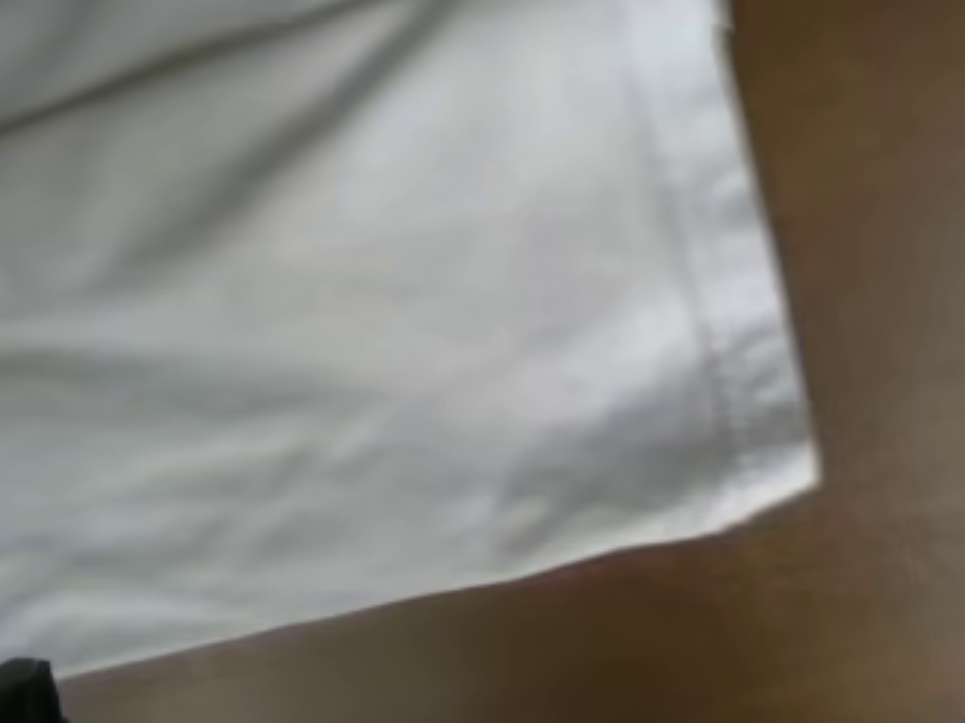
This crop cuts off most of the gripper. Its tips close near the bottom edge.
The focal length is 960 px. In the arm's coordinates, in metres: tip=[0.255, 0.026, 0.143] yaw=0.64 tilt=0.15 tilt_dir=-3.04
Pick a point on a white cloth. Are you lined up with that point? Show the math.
White cloth: pixel (178, 281)
Going straight down, the gripper lands at: (595, 287)
Error right in the picture ≈ -0.111 m
Error up in the picture ≈ -0.003 m
Picture right, in the arm's axes = (cos(yaw), sin(yaw)) = (cos(0.64), sin(0.64)) = (0.802, 0.597)
Picture up, in the arm's axes = (-sin(yaw), cos(yaw)) = (-0.597, 0.802)
Move = error right × picture right + error up × picture up = -0.111 × (0.802, 0.597) + (-0.003) × (-0.597, 0.802) = (-0.087, -0.069) m
Target = tip + move = (0.255, 0.026) + (-0.087, -0.069) = (0.168, -0.043) m
Length of the move = √((-0.087)² + (-0.069)²) = 0.111 m
Lined up (within 0.02 m)? 0.111 ≥ 0.02, so no
